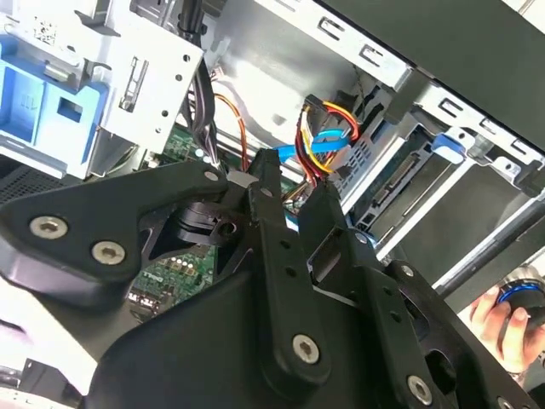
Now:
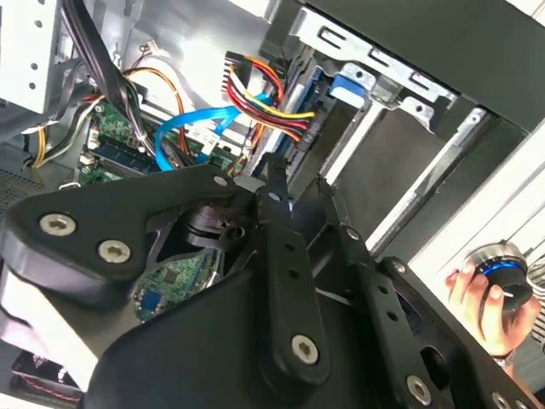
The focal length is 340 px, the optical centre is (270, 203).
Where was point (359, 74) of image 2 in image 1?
[462, 135]
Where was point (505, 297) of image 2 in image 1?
[528, 319]
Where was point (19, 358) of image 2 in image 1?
hidden
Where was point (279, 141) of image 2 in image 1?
[370, 185]
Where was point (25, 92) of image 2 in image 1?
[150, 135]
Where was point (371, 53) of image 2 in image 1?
[482, 122]
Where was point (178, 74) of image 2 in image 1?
[240, 100]
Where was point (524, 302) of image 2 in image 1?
[543, 323]
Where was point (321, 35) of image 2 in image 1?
[442, 105]
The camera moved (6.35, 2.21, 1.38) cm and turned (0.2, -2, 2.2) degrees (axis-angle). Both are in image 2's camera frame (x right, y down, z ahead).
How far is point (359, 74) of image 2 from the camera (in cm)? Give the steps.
Same point in image 1: (462, 135)
Lens distortion: small
Without the rotation = (462, 135) rotated by (-0.2, 2, -2.2) degrees = (475, 127)
Parallax in x = 475 - 359 = 116 px
Pixels from centre = 475 - 270 = 205 px
Depth = (focal length · move right - pixels from centre · move ahead) / parallax = (340 · 6.35 - 205 · 1.38) / 116 = (2159 - 282.9) / 116 = 1876.1 / 116 = 16.2 cm
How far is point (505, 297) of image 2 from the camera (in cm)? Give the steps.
Same point in image 1: (528, 319)
Lens distortion: small
Without the rotation = (528, 319) rotated by (-0.2, 2, -2.2) degrees = (552, 313)
Parallax in x = 552 - 505 = 47 px
Pixels from centre = 552 - 270 = 282 px
Depth = (focal length · move right - pixels from centre · move ahead) / parallax = (340 · 6.35 - 282 · 1.38) / 47 = (2159 - 389.16) / 47 = 1769.84 / 47 = 37.7 cm
